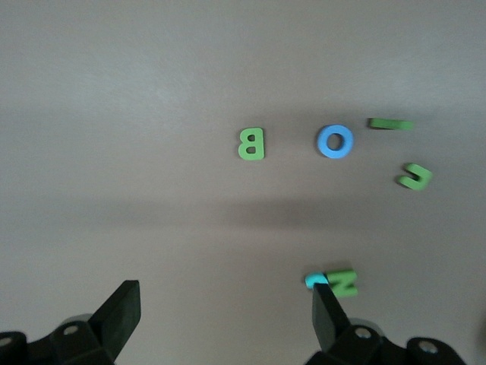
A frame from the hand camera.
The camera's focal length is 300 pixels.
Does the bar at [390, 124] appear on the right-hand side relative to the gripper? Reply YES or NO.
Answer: YES
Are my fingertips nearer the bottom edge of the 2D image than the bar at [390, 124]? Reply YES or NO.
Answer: YES
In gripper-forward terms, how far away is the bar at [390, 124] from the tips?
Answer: 12.0 centimeters
